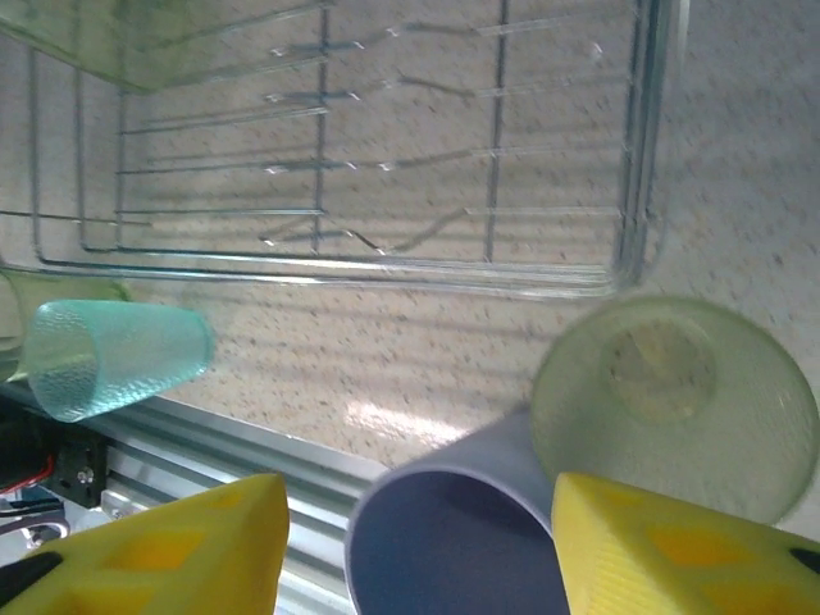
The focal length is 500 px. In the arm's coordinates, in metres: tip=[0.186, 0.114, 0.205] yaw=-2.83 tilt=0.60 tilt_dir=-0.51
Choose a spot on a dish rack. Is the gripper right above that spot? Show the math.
Dish rack: pixel (433, 146)
Where the gripper would land: (524, 408)
Offset right in the image ~ -0.079 m
Offset up in the image ~ 0.127 m
Image right, in the arm's axes = (cos(yaw), sin(yaw)) = (cos(-2.83), sin(-2.83)) = (-0.952, -0.307)
Image up, in the arm's axes = (-sin(yaw), cos(yaw)) = (0.307, -0.952)
Move = offset right * image right + offset up * image up = -0.079 * (-0.952, -0.307) + 0.127 * (0.307, -0.952) = (0.114, -0.097) m
New position = tip + move = (0.186, 0.114) + (0.114, -0.097) = (0.300, 0.017) m
Length of the move = sqrt(0.114**2 + (-0.097)**2) = 0.150 m
Lined up (within 0.02 m)? 0.150 >= 0.02, so no
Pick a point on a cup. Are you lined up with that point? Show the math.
Cup: pixel (98, 358)
Where the gripper would land: (524, 408)
Offset right in the image ~ -0.254 m
Offset up in the image ~ 0.004 m
Image right, in the arm's axes = (cos(yaw), sin(yaw)) = (cos(-2.83), sin(-2.83)) = (-0.952, -0.307)
Image up, in the arm's axes = (-sin(yaw), cos(yaw)) = (0.307, -0.952)
Move = offset right * image right + offset up * image up = -0.254 * (-0.952, -0.307) + 0.004 * (0.307, -0.952) = (0.243, 0.074) m
New position = tip + move = (0.186, 0.114) + (0.243, 0.074) = (0.429, 0.188) m
Length of the move = sqrt(0.243**2 + 0.074**2) = 0.254 m
Lined up (within 0.02 m)? 0.254 >= 0.02, so no
